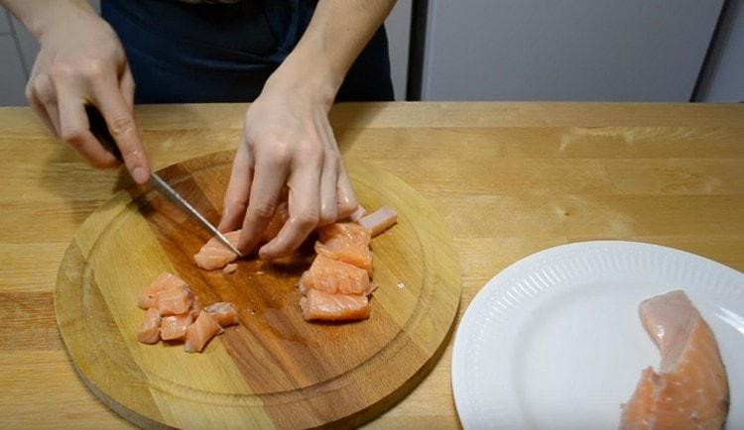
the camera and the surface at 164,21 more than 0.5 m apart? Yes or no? Yes.
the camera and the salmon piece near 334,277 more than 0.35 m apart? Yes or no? Yes.
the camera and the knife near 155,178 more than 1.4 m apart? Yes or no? No.
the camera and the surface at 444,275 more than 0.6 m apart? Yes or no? Yes.
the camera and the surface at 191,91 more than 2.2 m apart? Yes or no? No.
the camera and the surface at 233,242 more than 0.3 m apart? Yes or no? Yes.
